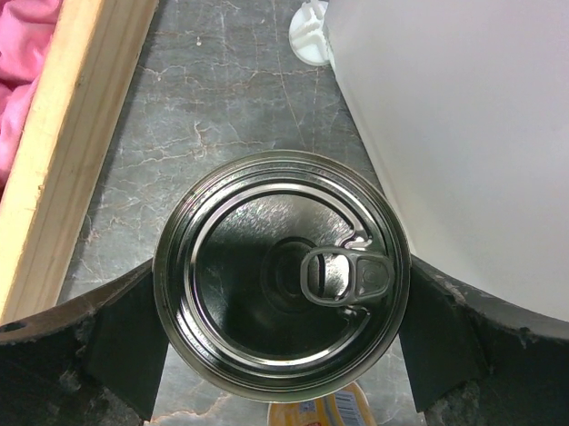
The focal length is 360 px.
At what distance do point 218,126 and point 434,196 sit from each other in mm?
132

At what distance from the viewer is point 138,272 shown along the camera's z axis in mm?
117

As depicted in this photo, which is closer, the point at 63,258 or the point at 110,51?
the point at 110,51

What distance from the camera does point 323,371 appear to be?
0.404ft

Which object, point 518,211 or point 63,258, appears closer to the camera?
point 518,211

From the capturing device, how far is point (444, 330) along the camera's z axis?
3.86 inches

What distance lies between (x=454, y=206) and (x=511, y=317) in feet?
0.229

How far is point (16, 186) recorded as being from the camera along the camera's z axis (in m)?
0.165

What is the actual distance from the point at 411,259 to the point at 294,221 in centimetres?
4.4

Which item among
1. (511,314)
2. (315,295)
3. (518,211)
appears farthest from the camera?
(315,295)

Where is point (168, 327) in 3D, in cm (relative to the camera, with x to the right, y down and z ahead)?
(-3.9, 3.8, 11.8)

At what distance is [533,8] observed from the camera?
68 mm

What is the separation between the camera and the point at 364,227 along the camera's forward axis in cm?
12.1

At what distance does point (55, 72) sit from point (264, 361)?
155 millimetres

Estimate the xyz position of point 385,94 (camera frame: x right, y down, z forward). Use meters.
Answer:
(0.044, -0.052, 0.154)

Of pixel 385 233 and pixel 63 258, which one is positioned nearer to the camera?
pixel 385 233

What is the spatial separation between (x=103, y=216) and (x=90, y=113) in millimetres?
67

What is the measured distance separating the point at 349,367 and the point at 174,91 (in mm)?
180

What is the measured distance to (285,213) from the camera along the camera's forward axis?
0.120 meters

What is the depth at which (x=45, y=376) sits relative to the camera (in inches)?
2.74

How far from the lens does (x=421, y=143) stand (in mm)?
142

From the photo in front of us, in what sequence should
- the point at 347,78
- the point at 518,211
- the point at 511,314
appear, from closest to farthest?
1. the point at 511,314
2. the point at 518,211
3. the point at 347,78

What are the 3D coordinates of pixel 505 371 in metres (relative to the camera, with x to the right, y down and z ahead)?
(0.045, 0.032, 0.070)
